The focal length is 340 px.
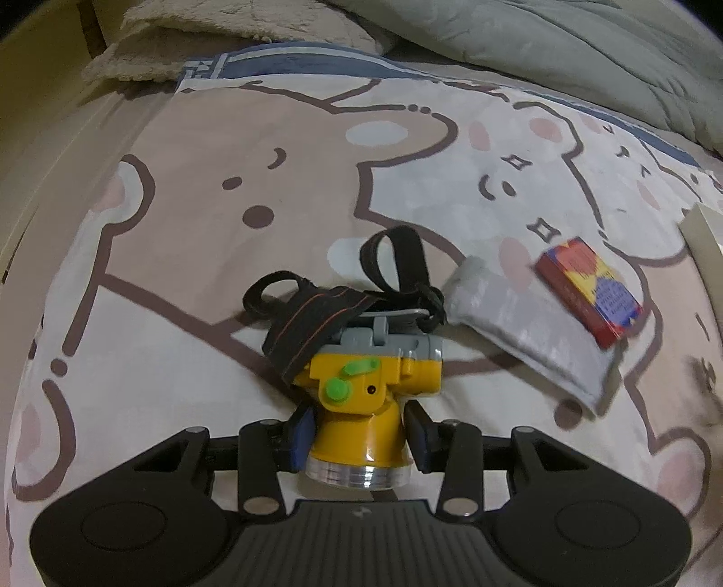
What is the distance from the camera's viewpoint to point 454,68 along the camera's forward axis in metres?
0.443

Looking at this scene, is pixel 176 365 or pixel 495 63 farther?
pixel 495 63

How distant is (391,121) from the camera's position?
31.8 centimetres

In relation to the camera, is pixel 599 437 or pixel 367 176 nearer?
pixel 599 437

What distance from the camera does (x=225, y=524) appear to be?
0.174ft

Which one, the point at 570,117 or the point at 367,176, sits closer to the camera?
the point at 367,176

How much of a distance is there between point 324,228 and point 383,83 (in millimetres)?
261

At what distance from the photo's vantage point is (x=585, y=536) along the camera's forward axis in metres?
0.044

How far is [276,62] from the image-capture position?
1.097ft

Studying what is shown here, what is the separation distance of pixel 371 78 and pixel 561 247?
321 millimetres

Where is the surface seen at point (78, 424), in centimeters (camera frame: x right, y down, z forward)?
(-17.7, 5.9, 15.0)

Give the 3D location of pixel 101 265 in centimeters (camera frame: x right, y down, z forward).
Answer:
(-19.5, -4.9, 19.6)

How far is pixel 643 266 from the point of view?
9.78 inches

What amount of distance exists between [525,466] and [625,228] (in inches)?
13.61

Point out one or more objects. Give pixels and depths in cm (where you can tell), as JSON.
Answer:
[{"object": "grey pouch", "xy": [528, 316], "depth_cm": 20.2}, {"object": "black strap", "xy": [343, 294]}, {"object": "yellow headlamp", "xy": [366, 401], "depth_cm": 11.9}]

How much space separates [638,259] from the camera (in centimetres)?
25.2

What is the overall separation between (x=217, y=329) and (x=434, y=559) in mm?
185

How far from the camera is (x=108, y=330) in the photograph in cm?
17.9
